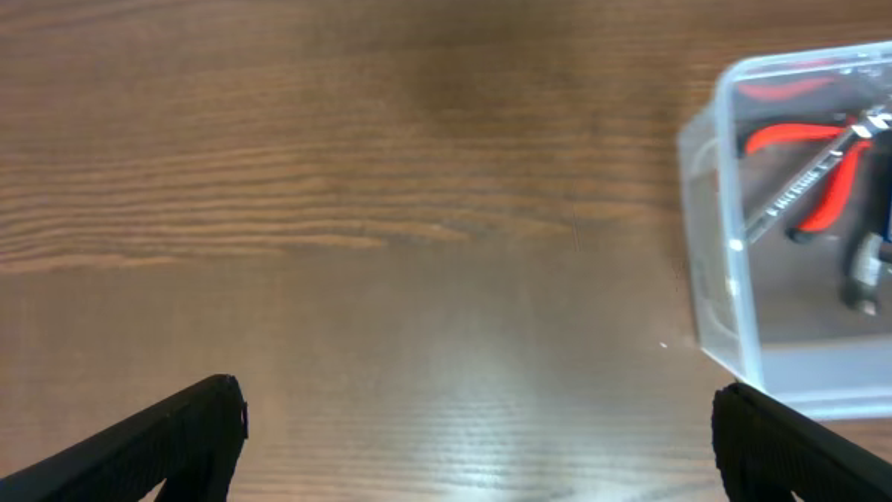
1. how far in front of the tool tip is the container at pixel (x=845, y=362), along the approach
roughly 18.9 centimetres
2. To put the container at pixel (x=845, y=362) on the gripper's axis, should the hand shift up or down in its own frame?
down
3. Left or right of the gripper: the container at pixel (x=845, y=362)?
right
